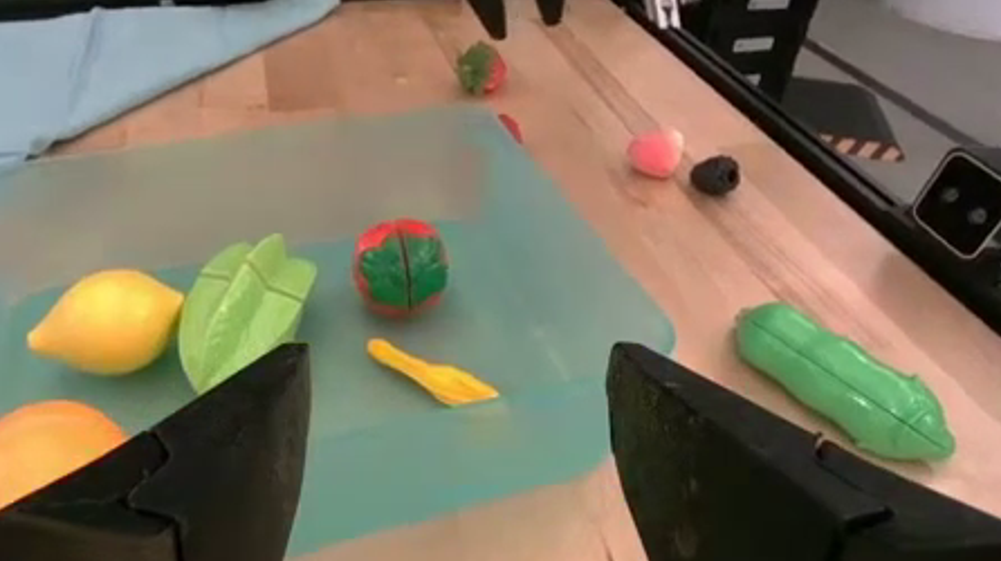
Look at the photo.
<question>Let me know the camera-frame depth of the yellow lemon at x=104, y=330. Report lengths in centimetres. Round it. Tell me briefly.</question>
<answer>Around 29 centimeters.</answer>
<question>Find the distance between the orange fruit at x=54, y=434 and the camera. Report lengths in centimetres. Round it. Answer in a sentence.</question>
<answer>That's 22 centimeters.</answer>
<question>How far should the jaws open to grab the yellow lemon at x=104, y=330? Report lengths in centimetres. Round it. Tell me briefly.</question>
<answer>5 centimeters wide.</answer>
